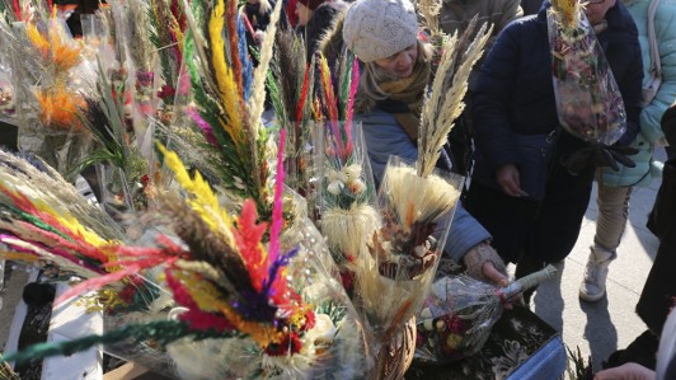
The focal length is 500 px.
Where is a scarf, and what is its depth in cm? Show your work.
Position in the image: (405, 99)
Endpoints: (402, 127), (419, 62)
Size in pixels = sqrt((419 - 402)^2 + (127 - 62)^2) = 67 px
True size: about 20.6 cm
Distance from the camera = focal length * true size / size in pixels = 500 * 20.6 / 67 = 153.7 cm
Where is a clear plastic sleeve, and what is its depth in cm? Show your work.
Position in the image: (464, 314)
Endpoints: (416, 350), (552, 266)
Size in pixels = sqrt((552 - 416)^2 + (350 - 266)^2) = 160 px
True size: about 34.0 cm
Distance from the camera = focal length * true size / size in pixels = 500 * 34.0 / 160 = 106.2 cm
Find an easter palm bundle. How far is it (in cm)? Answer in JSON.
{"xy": [580, 61], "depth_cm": 157.0}
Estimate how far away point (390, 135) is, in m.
1.509
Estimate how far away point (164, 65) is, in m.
1.543
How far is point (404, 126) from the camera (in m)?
1.513
